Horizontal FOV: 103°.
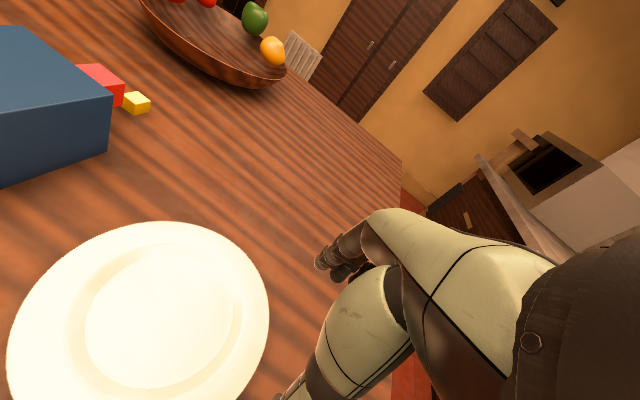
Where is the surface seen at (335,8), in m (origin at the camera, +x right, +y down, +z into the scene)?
(0.164, -2.025, 2.717)

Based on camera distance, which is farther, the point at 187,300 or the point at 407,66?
the point at 407,66

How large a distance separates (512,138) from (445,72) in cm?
107.5

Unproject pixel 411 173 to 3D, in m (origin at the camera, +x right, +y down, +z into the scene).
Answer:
(1.202, -0.348, 3.374)

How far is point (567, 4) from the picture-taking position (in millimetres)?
2236

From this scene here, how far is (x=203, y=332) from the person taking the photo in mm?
327

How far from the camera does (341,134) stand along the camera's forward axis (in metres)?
1.051

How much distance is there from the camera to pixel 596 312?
36 mm

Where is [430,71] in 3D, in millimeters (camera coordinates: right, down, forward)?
(1186, -1380, 2758)

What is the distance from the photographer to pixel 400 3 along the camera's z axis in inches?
96.34

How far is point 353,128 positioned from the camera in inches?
46.65

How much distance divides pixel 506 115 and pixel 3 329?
11.703ft

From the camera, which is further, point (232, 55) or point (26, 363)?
point (232, 55)

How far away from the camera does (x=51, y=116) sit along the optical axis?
29.9 centimetres

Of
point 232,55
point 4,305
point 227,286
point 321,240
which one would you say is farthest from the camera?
point 232,55

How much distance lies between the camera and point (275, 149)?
0.700 metres

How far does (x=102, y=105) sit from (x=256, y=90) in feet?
1.885

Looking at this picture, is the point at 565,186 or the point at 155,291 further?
the point at 565,186

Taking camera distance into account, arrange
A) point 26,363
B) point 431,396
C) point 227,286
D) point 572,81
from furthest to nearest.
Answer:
point 572,81 > point 431,396 > point 227,286 > point 26,363

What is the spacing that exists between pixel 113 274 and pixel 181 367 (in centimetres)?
13.8

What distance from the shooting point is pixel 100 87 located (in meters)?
0.347

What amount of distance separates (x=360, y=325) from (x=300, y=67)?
10.902ft

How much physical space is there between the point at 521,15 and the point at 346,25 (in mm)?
1560
